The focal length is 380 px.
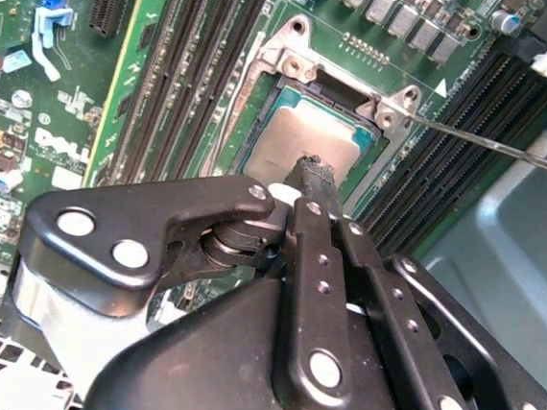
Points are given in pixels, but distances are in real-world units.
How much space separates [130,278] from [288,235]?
48 millimetres

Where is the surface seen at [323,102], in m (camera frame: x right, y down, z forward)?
(0.021, -0.044, 0.161)

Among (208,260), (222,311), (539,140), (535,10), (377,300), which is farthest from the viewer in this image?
(539,140)

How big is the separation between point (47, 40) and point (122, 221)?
10.7 centimetres

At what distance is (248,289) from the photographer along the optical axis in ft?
0.260

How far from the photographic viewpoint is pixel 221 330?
0.065 metres

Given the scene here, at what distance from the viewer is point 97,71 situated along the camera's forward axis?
16.0cm

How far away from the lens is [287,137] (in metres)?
0.166

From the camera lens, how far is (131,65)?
5.42 inches

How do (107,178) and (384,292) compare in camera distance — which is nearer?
(384,292)

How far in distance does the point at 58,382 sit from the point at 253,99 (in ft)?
0.721

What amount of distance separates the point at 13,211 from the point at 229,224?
157 millimetres

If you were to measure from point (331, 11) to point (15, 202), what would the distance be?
0.590 feet

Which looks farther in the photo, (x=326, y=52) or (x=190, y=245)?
(x=326, y=52)

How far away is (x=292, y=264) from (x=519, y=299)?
0.375 ft

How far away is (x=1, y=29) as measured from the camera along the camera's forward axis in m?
0.122

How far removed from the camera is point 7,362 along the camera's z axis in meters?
0.239

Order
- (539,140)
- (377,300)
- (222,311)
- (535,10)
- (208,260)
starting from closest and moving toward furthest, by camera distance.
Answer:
(222,311) → (377,300) → (208,260) → (535,10) → (539,140)

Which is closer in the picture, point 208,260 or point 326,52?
point 208,260

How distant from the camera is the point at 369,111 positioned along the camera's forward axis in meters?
0.163

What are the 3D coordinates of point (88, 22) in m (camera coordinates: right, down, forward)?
(-0.068, -0.068, 0.141)

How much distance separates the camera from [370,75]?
0.158 metres

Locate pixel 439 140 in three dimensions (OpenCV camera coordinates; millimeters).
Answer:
(76, -29, 170)
